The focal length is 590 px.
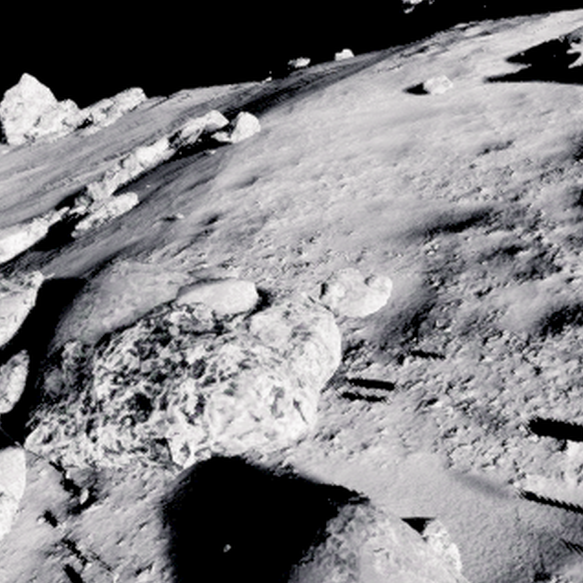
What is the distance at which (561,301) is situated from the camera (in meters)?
5.29

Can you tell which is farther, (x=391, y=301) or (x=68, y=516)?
(x=391, y=301)

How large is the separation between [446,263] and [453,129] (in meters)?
4.15

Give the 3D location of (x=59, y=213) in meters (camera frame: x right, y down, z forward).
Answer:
(-4.78, -1.60, 11.66)

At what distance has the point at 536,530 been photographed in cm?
332

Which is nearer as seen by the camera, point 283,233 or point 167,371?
point 167,371

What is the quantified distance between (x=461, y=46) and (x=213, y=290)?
1117 cm

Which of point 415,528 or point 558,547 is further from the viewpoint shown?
point 558,547

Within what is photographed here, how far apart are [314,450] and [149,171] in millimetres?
10034

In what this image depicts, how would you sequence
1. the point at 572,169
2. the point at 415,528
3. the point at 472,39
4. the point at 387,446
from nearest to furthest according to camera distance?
the point at 415,528 → the point at 387,446 → the point at 572,169 → the point at 472,39

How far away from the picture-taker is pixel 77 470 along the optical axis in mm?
4160

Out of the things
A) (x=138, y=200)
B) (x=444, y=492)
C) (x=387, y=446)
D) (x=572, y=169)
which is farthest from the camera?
(x=138, y=200)

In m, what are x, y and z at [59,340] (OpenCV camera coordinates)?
(-1.95, 0.40, 4.65)

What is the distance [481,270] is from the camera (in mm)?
5955

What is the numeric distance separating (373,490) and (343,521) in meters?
0.80

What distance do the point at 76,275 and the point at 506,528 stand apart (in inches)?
228

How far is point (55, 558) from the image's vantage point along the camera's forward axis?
3.52m

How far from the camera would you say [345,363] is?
196 inches

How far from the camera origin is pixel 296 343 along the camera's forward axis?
3.87 m

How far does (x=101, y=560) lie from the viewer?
3.47 m

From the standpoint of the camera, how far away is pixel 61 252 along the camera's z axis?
8.70m

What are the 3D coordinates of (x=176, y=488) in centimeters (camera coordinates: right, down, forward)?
(-81, 140, 395)

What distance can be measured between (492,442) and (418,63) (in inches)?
431
